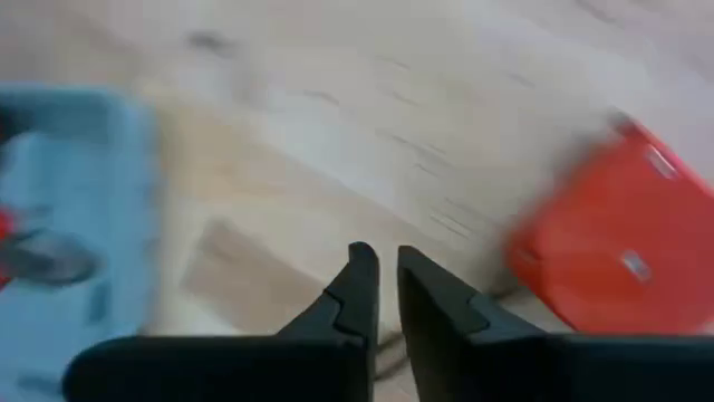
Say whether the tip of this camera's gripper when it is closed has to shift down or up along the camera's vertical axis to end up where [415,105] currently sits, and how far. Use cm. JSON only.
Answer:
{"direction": "up", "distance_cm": 5.7}

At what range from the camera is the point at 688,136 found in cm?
12.2

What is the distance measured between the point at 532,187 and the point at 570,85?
0.039m

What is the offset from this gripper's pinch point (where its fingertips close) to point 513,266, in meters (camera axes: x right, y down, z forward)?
(0.046, 0.005, 0.021)

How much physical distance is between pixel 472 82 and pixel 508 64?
0.046ft

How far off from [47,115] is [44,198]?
0.147 feet

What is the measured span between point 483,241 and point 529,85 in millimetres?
61

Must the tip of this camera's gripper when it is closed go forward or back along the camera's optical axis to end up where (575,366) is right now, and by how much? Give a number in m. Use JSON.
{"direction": "back", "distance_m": 0.075}

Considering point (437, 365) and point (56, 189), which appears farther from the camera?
point (56, 189)

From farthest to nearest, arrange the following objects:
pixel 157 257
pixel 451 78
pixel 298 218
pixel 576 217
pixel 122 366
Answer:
pixel 157 257 > pixel 298 218 > pixel 451 78 > pixel 576 217 > pixel 122 366

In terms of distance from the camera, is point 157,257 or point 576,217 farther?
point 157,257

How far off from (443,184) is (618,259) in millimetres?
63

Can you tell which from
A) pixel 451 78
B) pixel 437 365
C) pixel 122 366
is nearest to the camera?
pixel 122 366

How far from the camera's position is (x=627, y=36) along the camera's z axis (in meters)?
0.125

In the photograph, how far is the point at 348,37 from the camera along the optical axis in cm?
15.2

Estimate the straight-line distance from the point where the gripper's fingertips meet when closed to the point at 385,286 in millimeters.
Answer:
48

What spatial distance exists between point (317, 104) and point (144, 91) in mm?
94

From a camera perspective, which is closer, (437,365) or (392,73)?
(437,365)

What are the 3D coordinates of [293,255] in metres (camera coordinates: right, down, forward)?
(-0.028, 0.024, 0.165)

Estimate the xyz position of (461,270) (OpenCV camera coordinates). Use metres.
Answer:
(0.042, 0.028, 0.145)

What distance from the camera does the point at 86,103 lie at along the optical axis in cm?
18.5

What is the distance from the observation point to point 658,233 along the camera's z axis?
0.111 m

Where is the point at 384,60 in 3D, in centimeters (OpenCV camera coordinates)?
(1.1, -5.8, 14.8)

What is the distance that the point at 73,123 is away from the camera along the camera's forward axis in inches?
7.42

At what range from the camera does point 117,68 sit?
0.185 metres

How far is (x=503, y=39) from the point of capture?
136mm

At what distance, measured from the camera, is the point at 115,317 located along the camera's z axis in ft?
0.585
